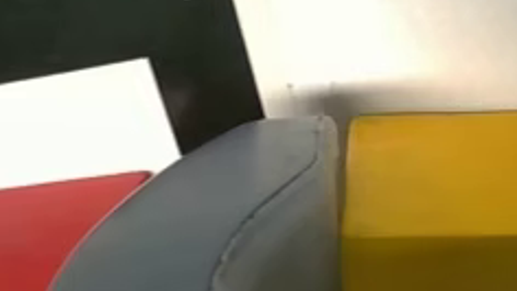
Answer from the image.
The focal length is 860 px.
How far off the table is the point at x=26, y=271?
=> 32 mm
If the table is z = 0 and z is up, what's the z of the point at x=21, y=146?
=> 0 mm
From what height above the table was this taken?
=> 143 mm
